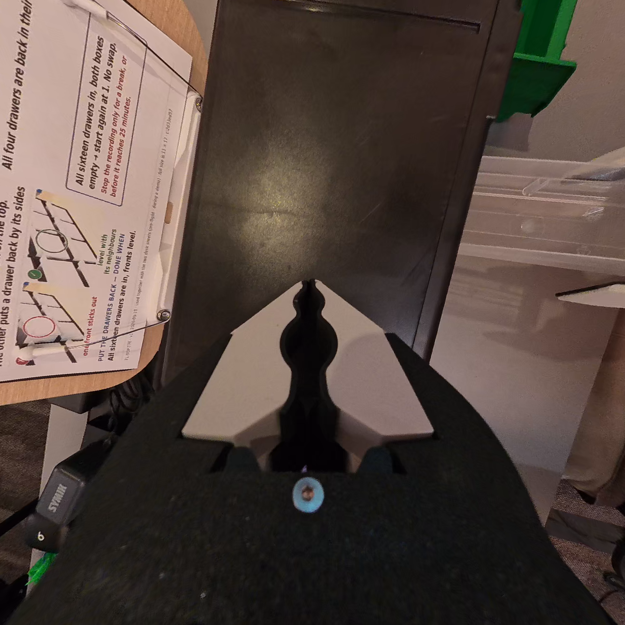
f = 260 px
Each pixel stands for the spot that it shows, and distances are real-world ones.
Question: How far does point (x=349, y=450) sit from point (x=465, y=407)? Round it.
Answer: 3 cm

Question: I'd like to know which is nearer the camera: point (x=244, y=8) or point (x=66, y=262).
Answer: point (x=244, y=8)

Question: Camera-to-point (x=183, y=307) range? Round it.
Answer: 16 cm

